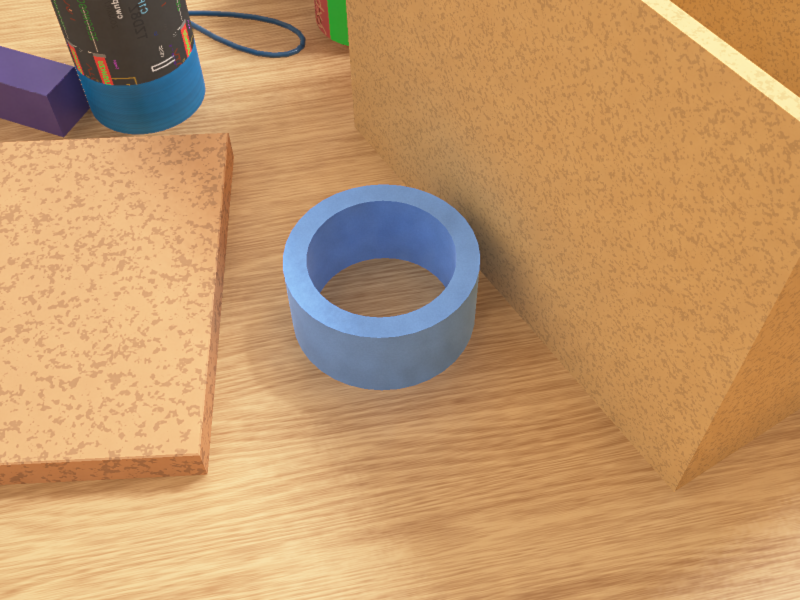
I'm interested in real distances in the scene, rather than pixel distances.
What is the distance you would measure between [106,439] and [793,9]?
0.418m

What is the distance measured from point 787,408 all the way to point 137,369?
32.0 centimetres

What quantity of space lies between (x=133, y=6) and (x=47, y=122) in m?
0.111

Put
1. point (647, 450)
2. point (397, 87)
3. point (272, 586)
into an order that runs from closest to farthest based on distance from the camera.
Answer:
point (272, 586) → point (647, 450) → point (397, 87)

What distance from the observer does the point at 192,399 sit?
44.5 centimetres

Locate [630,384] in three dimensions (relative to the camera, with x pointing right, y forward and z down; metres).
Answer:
(0.107, 0.427, 0.039)

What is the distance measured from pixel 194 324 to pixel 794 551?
1.011 ft

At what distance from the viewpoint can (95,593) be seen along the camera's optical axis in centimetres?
41.1

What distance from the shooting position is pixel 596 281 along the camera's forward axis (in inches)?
16.23

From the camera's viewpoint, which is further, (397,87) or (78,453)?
(397,87)

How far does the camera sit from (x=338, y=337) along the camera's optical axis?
0.441m

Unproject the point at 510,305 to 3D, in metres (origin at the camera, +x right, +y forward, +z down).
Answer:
(0.061, 0.503, 0.003)

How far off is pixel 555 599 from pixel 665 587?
5.0 cm

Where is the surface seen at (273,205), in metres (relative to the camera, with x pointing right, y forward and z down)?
(-0.076, 0.550, -0.057)

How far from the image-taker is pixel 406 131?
1.710 feet

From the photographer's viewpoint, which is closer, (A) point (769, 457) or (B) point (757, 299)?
(B) point (757, 299)

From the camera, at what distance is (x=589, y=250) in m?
0.406

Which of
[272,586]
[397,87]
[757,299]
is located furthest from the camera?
[397,87]

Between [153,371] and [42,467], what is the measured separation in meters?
0.067

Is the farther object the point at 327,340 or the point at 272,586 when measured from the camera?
the point at 327,340

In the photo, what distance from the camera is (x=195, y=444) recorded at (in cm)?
43.0

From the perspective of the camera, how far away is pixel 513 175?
435 mm

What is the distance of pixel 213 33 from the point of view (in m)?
0.642
